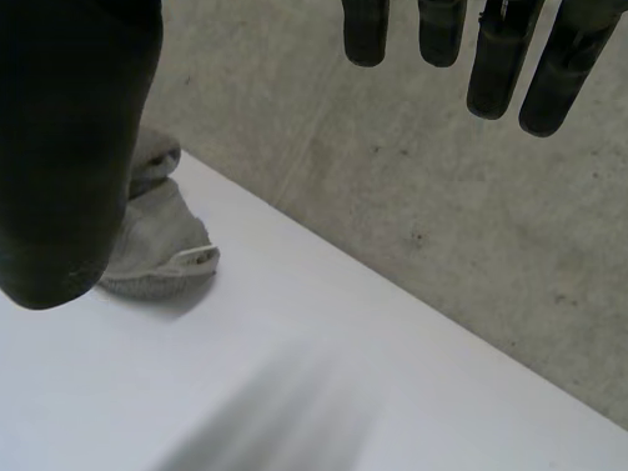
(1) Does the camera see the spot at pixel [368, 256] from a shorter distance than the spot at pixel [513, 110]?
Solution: No
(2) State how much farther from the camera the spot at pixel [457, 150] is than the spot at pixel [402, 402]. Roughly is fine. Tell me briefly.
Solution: by 207 mm
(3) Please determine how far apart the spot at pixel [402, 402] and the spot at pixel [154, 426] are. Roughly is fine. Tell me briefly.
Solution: approx 227 mm
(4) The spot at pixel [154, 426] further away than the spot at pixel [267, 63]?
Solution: No
